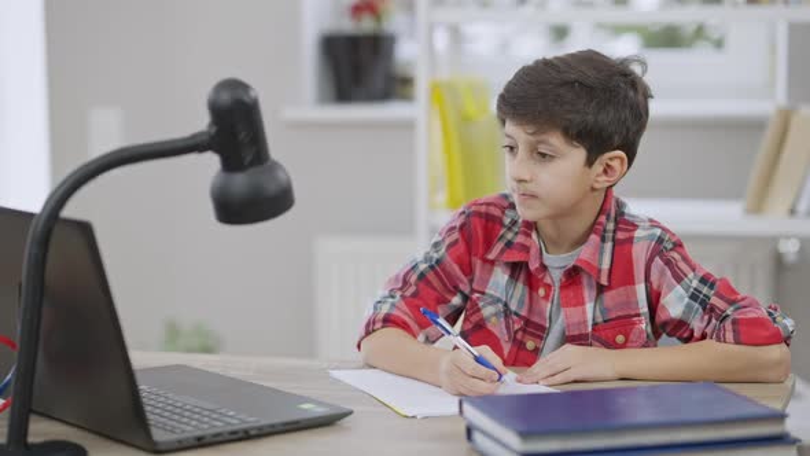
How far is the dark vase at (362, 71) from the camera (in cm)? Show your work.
Endpoints: (322, 50), (394, 50)
True size ≈ 19.5 cm
Size in pixels = 394 − 322 = 72 px
Focal length ≈ 1230 px
Distance = focal length × true size / size in pixels = 1230 × 19.5 / 72 = 333.1 cm
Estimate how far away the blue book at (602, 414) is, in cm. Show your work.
Endpoints: (472, 429), (773, 408)
True size ≈ 26.4 cm
Size in pixels = √((773 − 472)² + (429 − 408)²) = 302 px
Distance = focal length × true size / size in pixels = 1230 × 26.4 / 302 = 107.5 cm
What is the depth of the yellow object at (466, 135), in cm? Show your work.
Endpoints: (451, 77), (468, 202)
True size ≈ 26.6 cm
Size in pixels = √((468 − 451)² + (202 − 77)²) = 126 px
Distance = focal length × true size / size in pixels = 1230 × 26.6 / 126 = 259.7 cm
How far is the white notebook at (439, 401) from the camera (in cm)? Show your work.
Endpoints: (329, 371), (557, 391)
True size ≈ 25.3 cm
Size in pixels = √((557 − 329)² + (391 − 371)²) = 229 px
Distance = focal length × true size / size in pixels = 1230 × 25.3 / 229 = 135.9 cm
